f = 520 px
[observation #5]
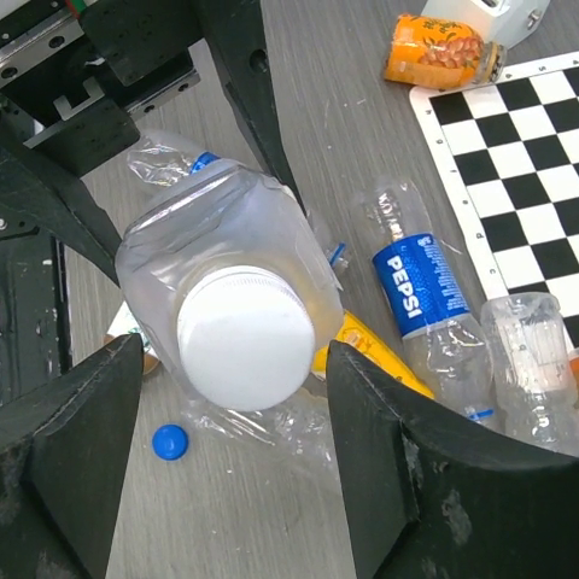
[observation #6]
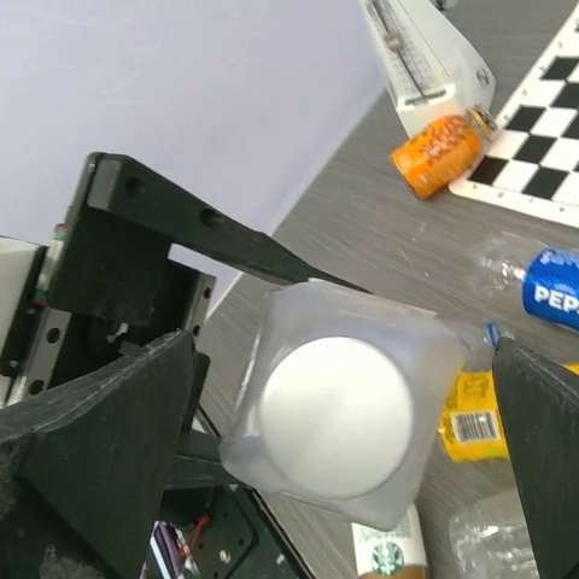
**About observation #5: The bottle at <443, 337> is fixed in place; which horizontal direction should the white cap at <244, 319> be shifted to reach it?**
right

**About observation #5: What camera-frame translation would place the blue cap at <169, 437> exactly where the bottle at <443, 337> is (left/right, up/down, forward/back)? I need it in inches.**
8.9 right, 3.4 up and 1.0 back

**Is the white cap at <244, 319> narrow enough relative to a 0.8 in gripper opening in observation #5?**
No

